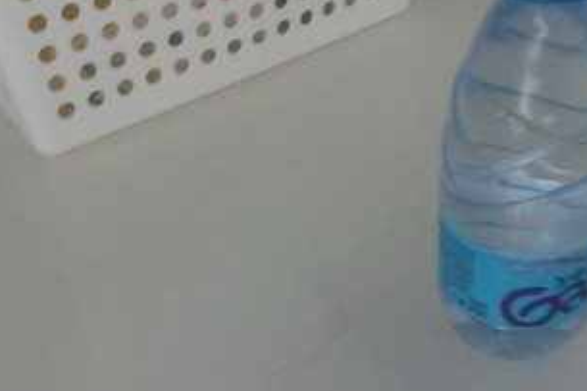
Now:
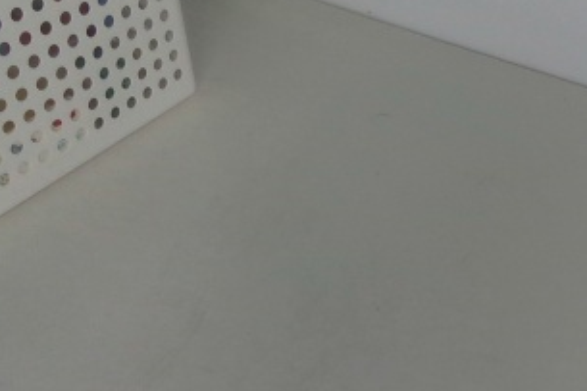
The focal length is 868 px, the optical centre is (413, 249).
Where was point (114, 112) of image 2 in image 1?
[305, 17]
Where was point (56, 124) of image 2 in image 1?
[231, 18]
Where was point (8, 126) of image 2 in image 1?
[170, 9]
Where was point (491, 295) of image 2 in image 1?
out of view
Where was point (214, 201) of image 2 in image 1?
[403, 157]
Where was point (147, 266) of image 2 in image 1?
[299, 229]
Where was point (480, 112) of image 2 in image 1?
out of view
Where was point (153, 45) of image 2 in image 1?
out of view
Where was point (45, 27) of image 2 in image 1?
out of view
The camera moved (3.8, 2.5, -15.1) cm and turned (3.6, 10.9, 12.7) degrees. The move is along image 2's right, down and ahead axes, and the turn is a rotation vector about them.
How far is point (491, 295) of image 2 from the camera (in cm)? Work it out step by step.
Match in image 1: out of view, so can't triangulate
Depth by eye ≈ 49.1 cm
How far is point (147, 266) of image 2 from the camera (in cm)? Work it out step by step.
Match in image 1: (299, 229)
Lens distortion: small
Corrected for the turn = (299, 229) rotated by (-3.6, -10.9, -12.7) degrees = (130, 329)
Shift in y = 329 - 266 = 63 px
Pixels from centre = 329 - 249 = 80 px
Depth = (focal length × move down - pixels from centre × move ahead) / shift = (868 × 2.5 - 80 × (-15.1)) / 63 = (2170 - (-1208)) / 63 = 3378 / 63 = 53.6 cm
